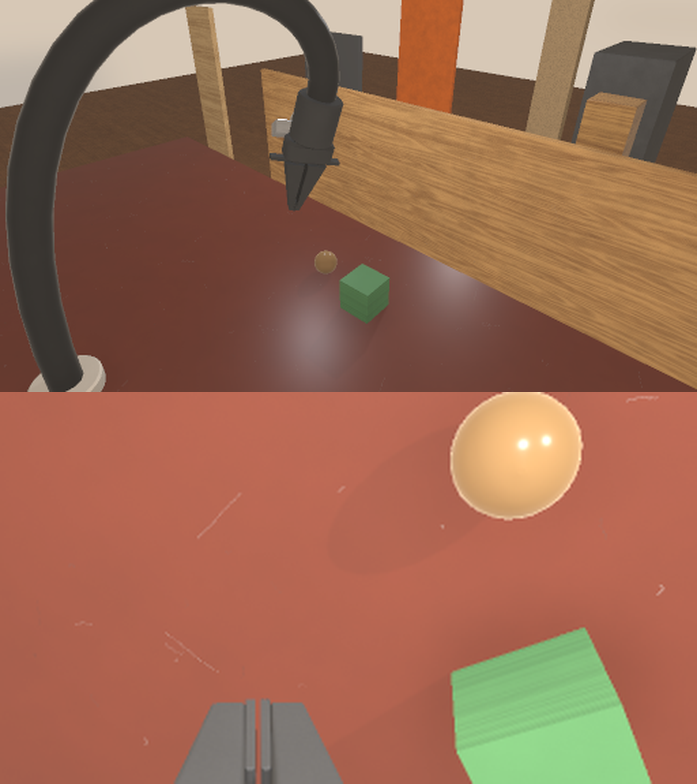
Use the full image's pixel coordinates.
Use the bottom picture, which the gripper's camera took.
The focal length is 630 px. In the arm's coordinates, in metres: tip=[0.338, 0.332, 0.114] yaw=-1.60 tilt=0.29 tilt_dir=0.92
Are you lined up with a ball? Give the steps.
Ball: pixel (516, 455)
Where the gripper would land: (347, 494)
Offset right in the picture ≈ 0.056 m
Offset up in the picture ≈ 0.028 m
Picture right, in the arm's axes = (cos(yaw), sin(yaw)) = (cos(-1.60), sin(-1.60)) = (-0.029, -1.000)
Picture up, in the arm's axes = (-sin(yaw), cos(yaw)) = (1.000, -0.029)
Move = offset right · picture right + offset up · picture up = 0.056 · (-0.029, -1.000) + 0.028 · (1.000, -0.029) = (0.026, -0.057) m
New position = tip + move = (0.338, 0.332) + (0.026, -0.057) = (0.364, 0.275) m
Length of the move = √(0.026² + (-0.057)²) = 0.063 m
Lined up (within 0.02 m)? 0.063 ≥ 0.02, so no
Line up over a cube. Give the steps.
Cube: pixel (552, 748)
Where the gripper would land: (347, 494)
Offset right in the picture ≈ 0.086 m
Offset up in the picture ≈ -0.072 m
Picture right, in the arm's axes = (cos(yaw), sin(yaw)) = (cos(-1.60), sin(-1.60)) = (-0.029, -1.000)
Picture up, in the arm's axes = (-sin(yaw), cos(yaw)) = (1.000, -0.029)
Move = offset right · picture right + offset up · picture up = 0.086 · (-0.029, -1.000) + (-0.072) · (1.000, -0.029) = (-0.074, -0.084) m
New position = tip + move = (0.338, 0.332) + (-0.074, -0.084) = (0.264, 0.248) m
Length of the move = √((-0.074)² + (-0.084)²) = 0.112 m
Already lined up (within 0.02 m)? 0.112 ≥ 0.02, so no
